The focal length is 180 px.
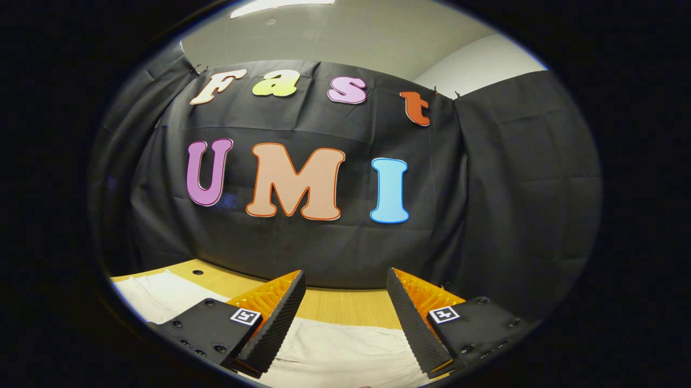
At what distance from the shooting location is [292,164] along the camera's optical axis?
613 millimetres

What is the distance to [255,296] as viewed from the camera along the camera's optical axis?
0.090 meters

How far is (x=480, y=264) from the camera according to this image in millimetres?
625

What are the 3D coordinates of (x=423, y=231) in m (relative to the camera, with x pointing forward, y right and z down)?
(0.696, 0.341, 0.168)

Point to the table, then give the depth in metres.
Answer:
(345,307), 0.495 metres

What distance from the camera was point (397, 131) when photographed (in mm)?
741

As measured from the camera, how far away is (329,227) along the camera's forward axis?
0.636m

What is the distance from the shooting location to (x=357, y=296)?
592 millimetres

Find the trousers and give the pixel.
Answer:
[334, 353]

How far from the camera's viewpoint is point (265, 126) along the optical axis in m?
0.599

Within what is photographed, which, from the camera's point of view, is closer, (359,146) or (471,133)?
(359,146)

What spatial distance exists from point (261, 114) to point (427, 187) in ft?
2.707

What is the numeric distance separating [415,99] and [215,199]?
1190mm

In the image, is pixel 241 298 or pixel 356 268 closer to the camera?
pixel 241 298

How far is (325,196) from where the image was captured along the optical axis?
63.3 cm

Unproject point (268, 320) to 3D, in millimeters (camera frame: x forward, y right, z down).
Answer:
(66, -43, 77)

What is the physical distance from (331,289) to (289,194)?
473mm

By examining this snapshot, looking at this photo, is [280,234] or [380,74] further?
[380,74]

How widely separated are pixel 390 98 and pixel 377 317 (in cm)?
111.5
